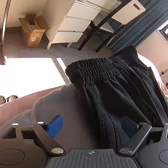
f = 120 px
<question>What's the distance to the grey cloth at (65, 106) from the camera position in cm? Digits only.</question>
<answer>19</answer>
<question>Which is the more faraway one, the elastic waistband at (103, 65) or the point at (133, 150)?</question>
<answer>elastic waistband at (103, 65)</answer>
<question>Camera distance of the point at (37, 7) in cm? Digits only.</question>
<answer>94</answer>
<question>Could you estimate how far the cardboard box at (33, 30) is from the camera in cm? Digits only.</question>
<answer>91</answer>
